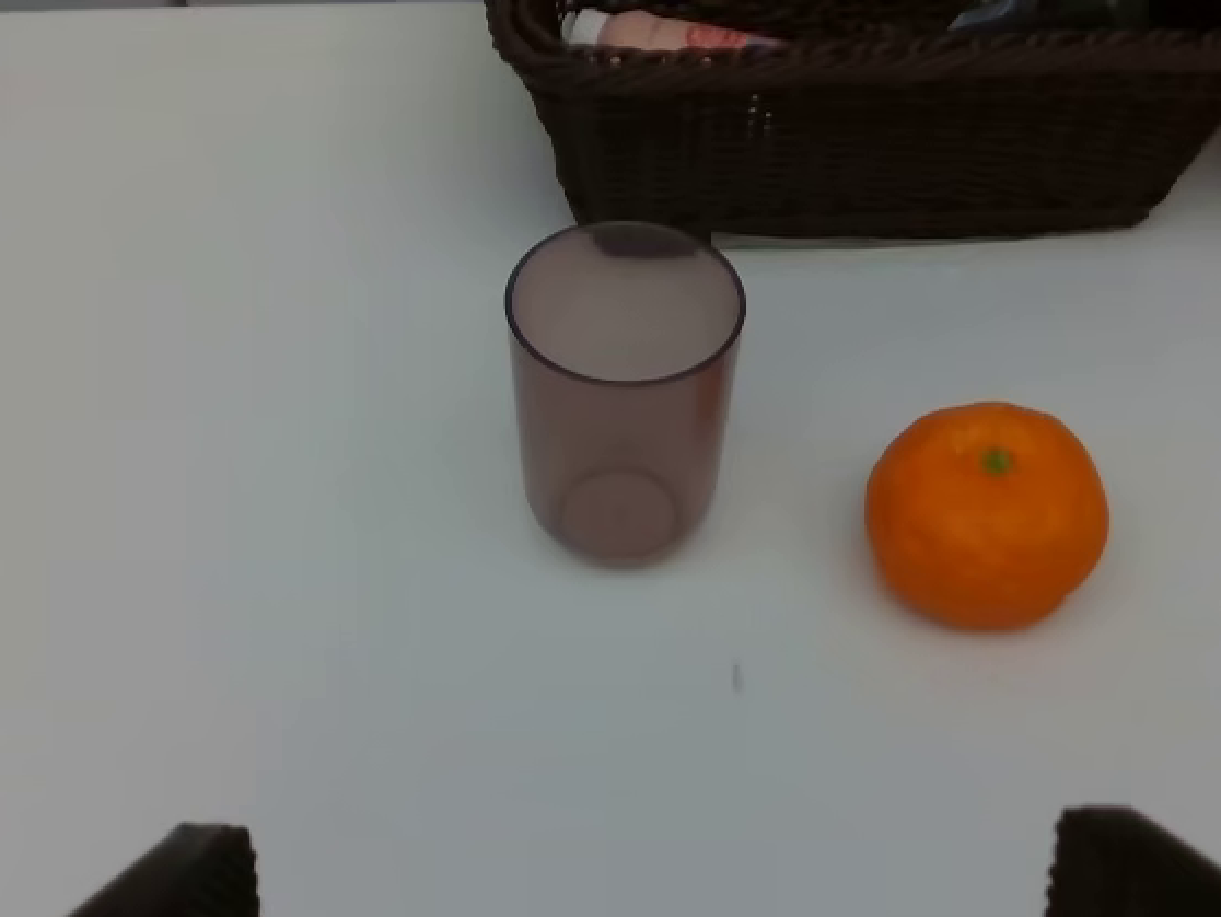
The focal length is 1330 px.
### What is the length of the purplish cup at [626, 392] at its widest or tallest, whichever is longer? Give it in metres. Digits only.
0.11

### Which one is less deep in the scene, the dark brown basket at [891, 154] or the purplish cup at [626, 392]?
purplish cup

### For my lab report, what is the width of the tangerine at [990, 515]? Give it in metres. Digits only.
0.07

### Check whether the purplish cup at [626, 392] measures more than 0.09 m from side to side.
Nope.

### Not the pixel distance, the real one: how far is the purplish cup at [626, 392] from the tangerine at [990, 515]? Give it in metres. Digits only.
0.12

### If I'm looking through this camera, how far away is the tangerine at [990, 515]? Give it in metres. Digits only.
0.40

